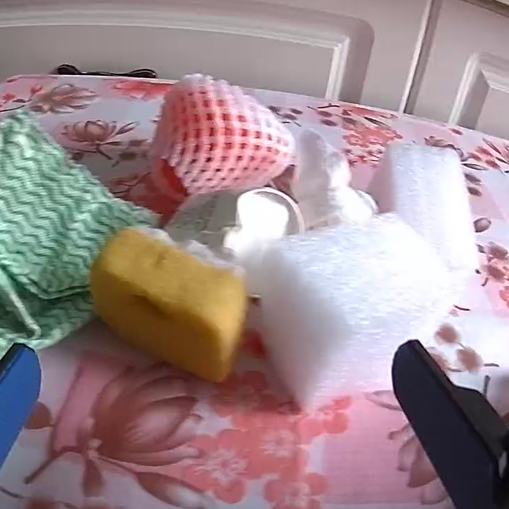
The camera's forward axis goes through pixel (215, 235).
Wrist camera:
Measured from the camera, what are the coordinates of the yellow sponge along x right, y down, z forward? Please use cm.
(-1.5, 2.8, 15.3)
